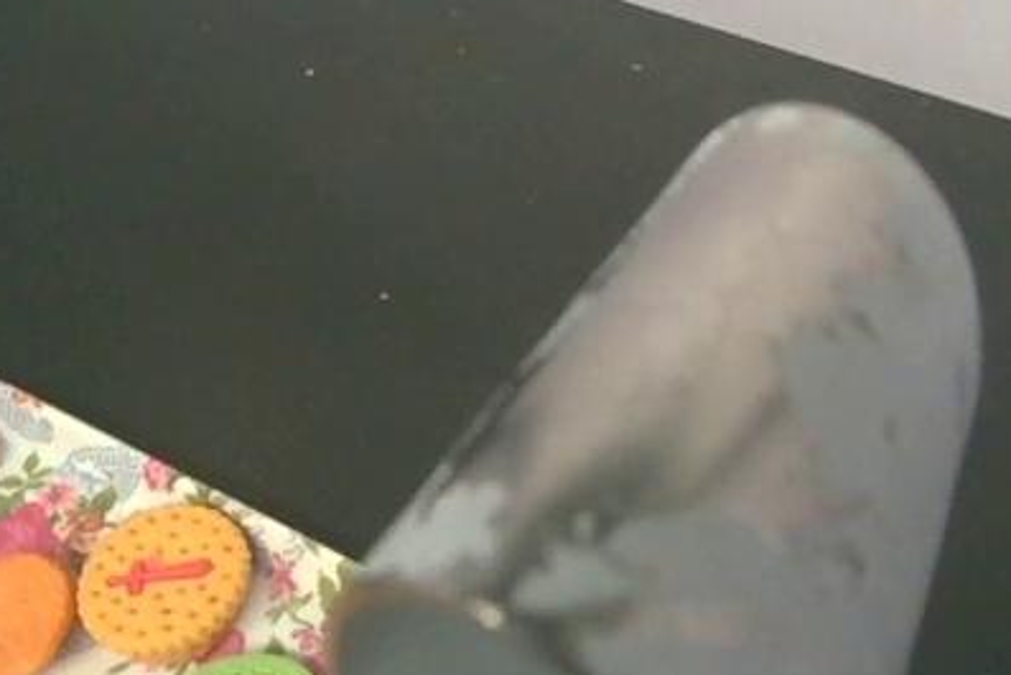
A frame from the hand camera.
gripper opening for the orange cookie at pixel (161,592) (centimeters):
4.9
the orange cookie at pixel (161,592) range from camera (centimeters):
32.0
